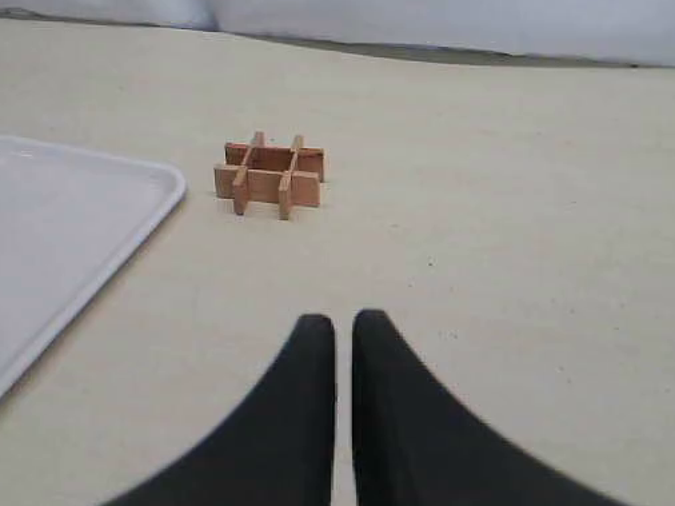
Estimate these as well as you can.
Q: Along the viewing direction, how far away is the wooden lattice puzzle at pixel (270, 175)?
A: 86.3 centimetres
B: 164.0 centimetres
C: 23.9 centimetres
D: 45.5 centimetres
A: D: 45.5 centimetres
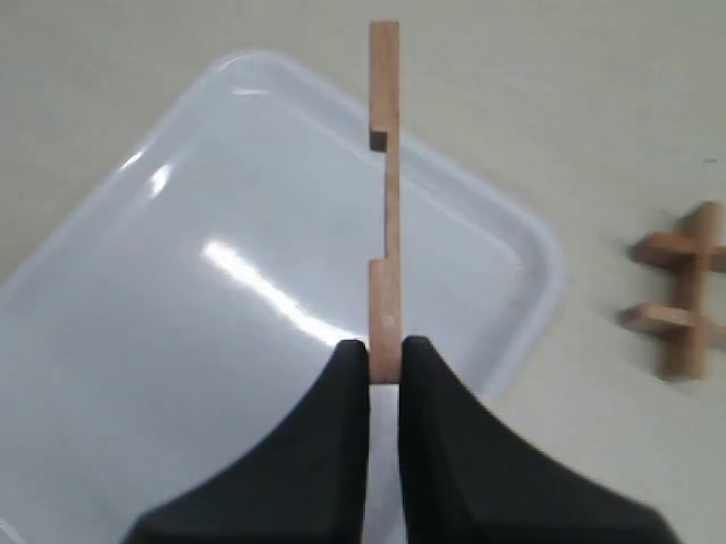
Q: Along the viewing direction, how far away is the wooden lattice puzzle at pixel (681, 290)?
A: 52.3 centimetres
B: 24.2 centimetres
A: B: 24.2 centimetres
